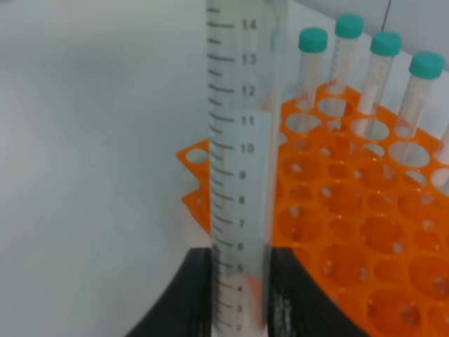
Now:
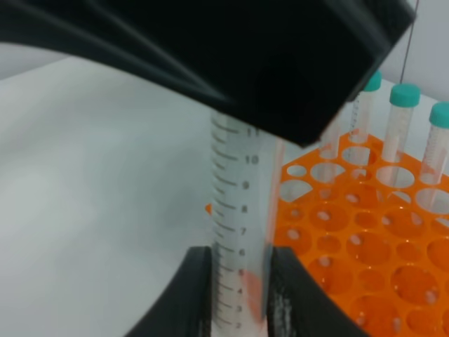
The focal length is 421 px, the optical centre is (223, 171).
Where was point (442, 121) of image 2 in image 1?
[421, 72]
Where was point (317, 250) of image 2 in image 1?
[288, 200]
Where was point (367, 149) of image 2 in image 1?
[344, 101]
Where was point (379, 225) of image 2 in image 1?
[351, 176]
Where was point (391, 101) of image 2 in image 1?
[371, 49]
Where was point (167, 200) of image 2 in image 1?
[137, 148]
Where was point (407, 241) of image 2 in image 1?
[378, 192]
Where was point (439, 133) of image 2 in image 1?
[417, 85]
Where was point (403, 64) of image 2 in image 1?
[384, 17]
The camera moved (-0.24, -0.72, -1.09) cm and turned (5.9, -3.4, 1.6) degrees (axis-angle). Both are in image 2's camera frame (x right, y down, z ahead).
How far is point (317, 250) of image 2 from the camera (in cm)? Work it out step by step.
In image 1: (288, 200)
Lens distortion: small
With the camera's turn undone = (288, 200) rotated by (-5.9, 3.4, -1.6) degrees = (316, 242)
Parallax in y = 242 - 250 = -8 px, too small to triangulate
Estimated depth: about 30.7 cm
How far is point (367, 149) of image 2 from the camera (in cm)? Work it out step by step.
In image 1: (344, 101)
Lens distortion: small
With the camera's turn undone = (344, 101) rotated by (-5.9, 3.4, -1.6) degrees = (368, 140)
Parallax in y = 140 - 149 = -9 px, too small to triangulate
Estimated depth: about 37.6 cm
